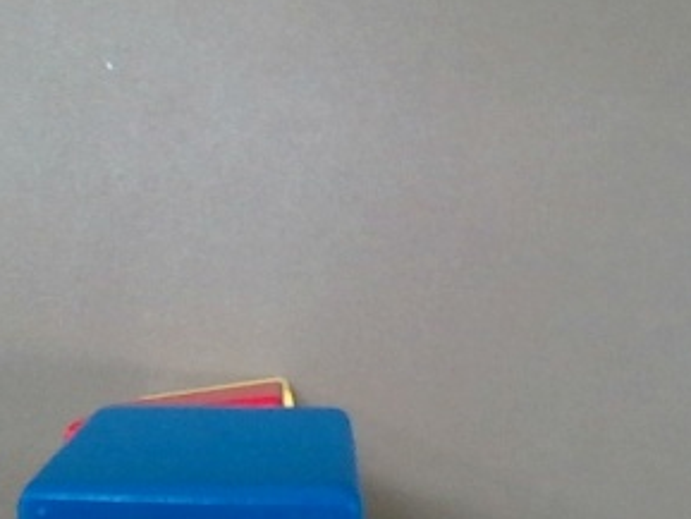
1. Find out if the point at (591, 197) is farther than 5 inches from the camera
Yes
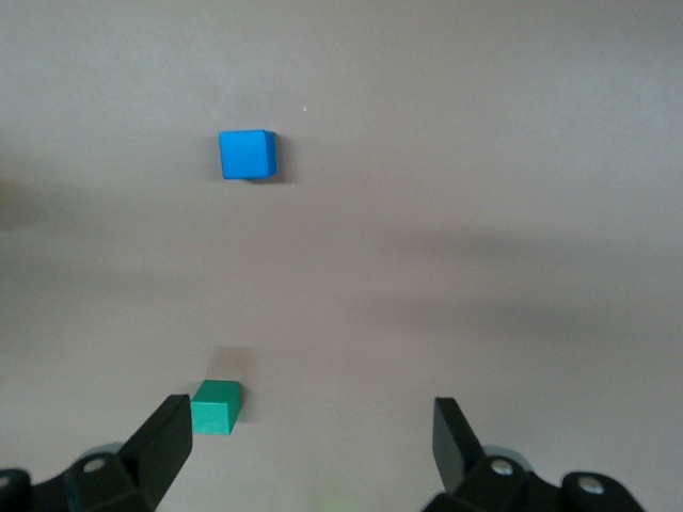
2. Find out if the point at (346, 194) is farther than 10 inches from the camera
Yes
